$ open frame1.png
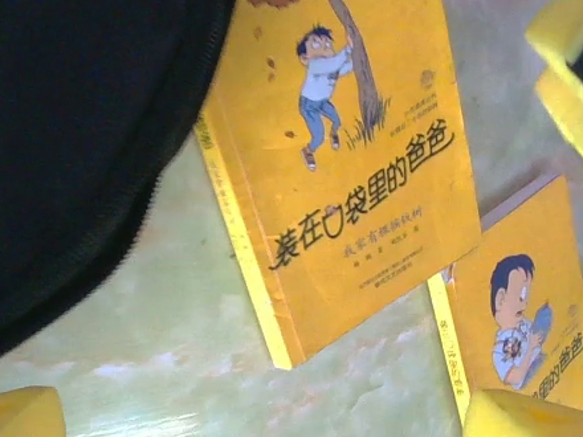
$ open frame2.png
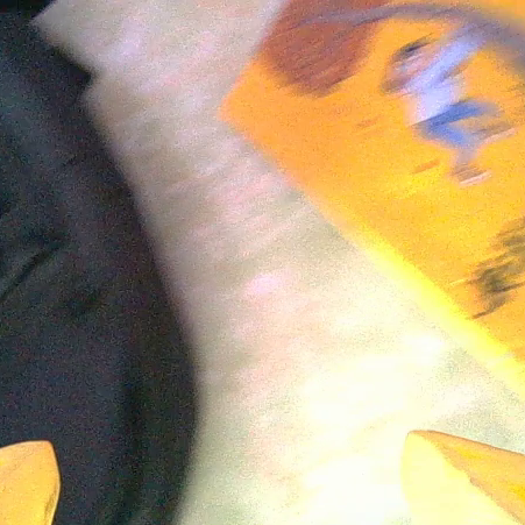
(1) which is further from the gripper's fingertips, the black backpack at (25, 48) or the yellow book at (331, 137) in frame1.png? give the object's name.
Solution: the yellow book
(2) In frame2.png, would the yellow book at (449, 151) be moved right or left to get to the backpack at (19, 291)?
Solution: left
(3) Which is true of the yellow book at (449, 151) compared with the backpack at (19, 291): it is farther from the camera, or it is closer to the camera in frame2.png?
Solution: closer
